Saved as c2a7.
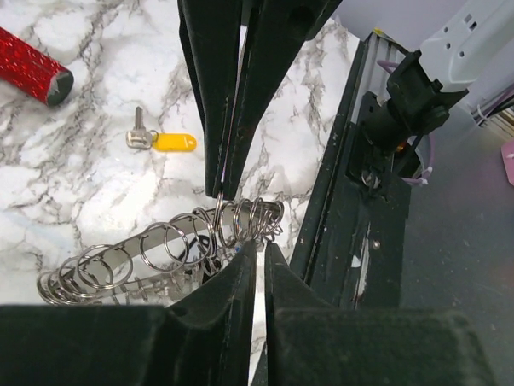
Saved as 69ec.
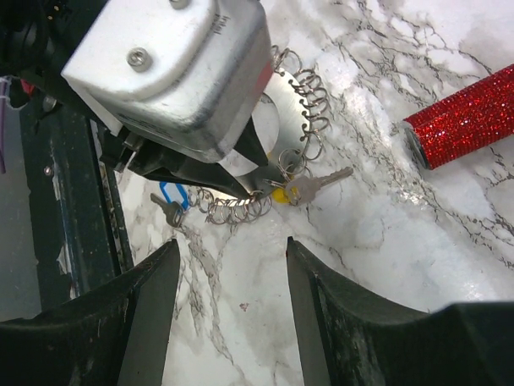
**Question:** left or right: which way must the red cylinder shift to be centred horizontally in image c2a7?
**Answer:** right

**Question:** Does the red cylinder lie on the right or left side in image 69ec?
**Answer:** right

